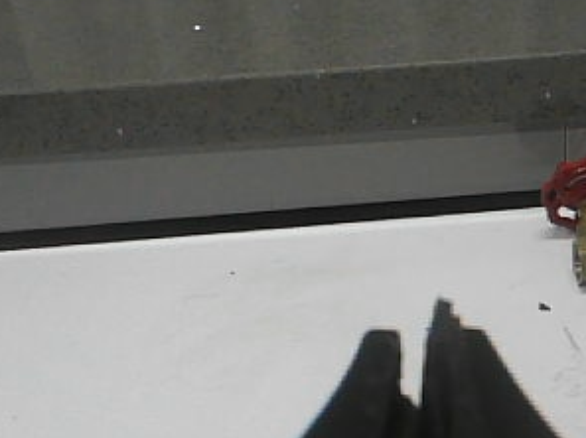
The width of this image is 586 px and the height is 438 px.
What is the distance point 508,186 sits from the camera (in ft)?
1.901

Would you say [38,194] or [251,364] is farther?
[38,194]

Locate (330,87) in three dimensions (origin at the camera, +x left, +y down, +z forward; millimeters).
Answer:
(-21, -75, 555)

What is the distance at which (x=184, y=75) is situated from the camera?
1.875ft

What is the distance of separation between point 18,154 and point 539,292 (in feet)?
1.021

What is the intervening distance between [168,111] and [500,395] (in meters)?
0.487

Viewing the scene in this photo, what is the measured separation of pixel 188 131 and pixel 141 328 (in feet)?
0.417

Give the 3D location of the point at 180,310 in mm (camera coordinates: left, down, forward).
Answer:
(57, 47, 518)

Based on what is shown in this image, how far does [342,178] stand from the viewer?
0.585m

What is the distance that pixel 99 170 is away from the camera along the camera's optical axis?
0.593 metres

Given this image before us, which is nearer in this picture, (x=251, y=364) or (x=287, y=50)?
(x=251, y=364)

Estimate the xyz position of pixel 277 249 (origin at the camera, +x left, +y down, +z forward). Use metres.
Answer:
(0.009, 0.018, 0.564)

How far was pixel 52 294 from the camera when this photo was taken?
0.550 m

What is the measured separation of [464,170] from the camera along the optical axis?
57.6 centimetres

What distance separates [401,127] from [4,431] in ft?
0.864

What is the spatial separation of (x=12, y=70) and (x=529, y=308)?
346 mm

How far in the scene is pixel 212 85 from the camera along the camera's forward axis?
0.560 meters

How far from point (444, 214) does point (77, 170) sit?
8.64 inches

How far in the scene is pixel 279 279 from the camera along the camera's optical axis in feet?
1.752

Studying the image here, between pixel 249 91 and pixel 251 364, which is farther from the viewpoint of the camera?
pixel 249 91

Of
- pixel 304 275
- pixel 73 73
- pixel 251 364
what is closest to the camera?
pixel 251 364

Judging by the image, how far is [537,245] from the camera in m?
0.529

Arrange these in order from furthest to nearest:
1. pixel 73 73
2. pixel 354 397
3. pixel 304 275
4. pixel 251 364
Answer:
pixel 73 73 → pixel 304 275 → pixel 251 364 → pixel 354 397
